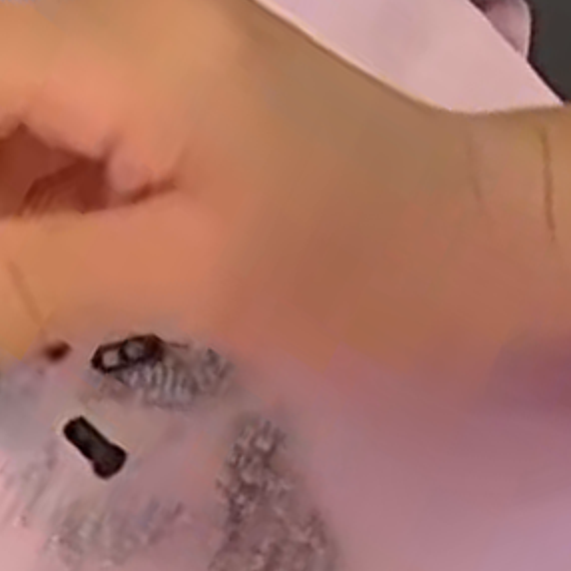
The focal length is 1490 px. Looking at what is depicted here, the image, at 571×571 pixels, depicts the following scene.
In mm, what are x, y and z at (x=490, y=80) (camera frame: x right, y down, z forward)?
(52, -52, 376)

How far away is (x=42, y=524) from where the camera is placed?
34.5cm

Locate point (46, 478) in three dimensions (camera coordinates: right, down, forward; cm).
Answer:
(-5.5, 4.5, 35.0)

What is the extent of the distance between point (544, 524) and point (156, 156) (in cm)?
11.7

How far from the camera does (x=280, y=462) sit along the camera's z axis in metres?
0.34

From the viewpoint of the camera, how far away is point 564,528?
30.7cm

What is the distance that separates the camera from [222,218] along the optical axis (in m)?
0.25

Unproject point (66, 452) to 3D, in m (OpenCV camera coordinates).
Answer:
(-0.050, 0.039, 0.352)

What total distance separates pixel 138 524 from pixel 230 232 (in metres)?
0.11

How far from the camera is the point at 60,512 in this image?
1.135 ft

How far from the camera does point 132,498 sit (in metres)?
0.34

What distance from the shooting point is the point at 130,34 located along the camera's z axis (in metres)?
0.24

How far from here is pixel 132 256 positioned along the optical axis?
0.25 m

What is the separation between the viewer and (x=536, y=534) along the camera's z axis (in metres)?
0.31
